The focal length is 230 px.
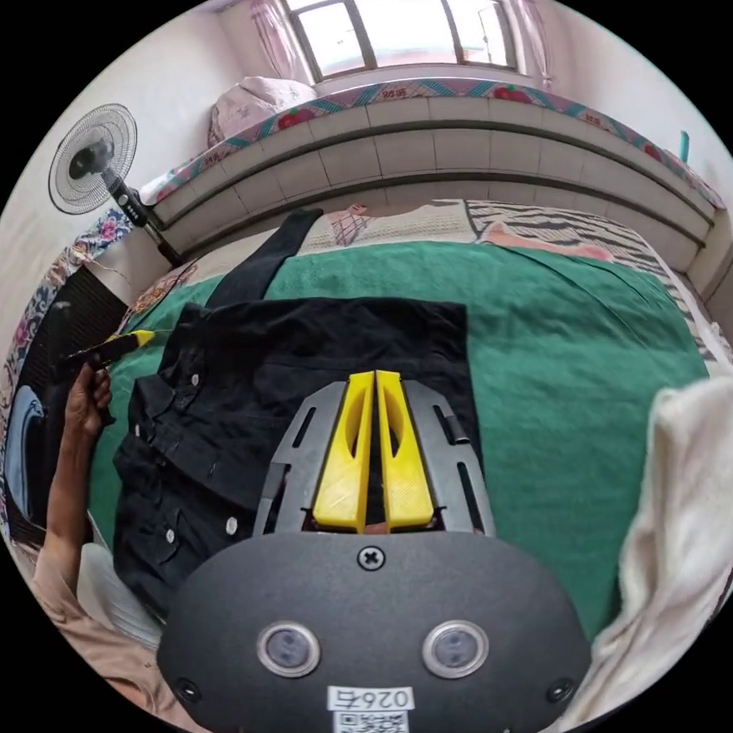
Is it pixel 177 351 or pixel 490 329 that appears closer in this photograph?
pixel 490 329

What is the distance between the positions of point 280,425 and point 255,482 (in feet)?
0.26

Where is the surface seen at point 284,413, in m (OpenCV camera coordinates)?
(-0.100, 0.056, 0.273)

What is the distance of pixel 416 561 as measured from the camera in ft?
0.13

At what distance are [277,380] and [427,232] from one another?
1.324 ft

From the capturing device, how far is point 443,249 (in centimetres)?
36.2

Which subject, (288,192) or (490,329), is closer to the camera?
(490,329)

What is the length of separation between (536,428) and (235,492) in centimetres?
36.6

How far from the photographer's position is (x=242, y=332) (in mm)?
362

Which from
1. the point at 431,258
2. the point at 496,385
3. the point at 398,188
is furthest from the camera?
the point at 398,188

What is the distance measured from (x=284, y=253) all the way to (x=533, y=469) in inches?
24.24

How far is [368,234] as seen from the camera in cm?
48.0

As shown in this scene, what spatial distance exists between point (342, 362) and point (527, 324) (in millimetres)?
253

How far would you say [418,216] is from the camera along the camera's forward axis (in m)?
0.47

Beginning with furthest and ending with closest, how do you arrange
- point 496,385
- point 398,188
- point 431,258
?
point 398,188 > point 431,258 > point 496,385

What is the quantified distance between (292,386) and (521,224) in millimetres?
558

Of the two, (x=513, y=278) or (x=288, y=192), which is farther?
(x=288, y=192)

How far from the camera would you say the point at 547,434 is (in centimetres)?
20.1

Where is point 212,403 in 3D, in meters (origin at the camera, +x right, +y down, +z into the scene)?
(-0.253, 0.058, 0.336)

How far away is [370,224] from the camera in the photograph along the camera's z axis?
1.639 feet

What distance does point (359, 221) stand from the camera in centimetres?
51.9

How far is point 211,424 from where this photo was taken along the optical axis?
12.42 inches

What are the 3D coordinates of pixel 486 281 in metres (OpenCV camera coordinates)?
(0.176, -0.129, 0.309)
